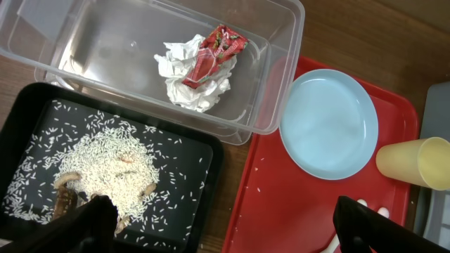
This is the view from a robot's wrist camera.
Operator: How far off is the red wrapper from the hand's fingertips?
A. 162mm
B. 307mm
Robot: B. 307mm
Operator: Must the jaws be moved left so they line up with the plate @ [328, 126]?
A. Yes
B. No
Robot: B. No
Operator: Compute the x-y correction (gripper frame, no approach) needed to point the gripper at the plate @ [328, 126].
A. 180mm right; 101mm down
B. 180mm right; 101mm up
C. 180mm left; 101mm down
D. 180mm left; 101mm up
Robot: A. 180mm right; 101mm down
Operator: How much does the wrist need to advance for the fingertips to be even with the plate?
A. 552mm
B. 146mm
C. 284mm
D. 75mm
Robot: C. 284mm
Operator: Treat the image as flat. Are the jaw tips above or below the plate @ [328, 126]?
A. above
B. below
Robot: B. below
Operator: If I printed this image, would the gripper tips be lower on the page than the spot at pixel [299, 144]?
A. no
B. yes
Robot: B. yes
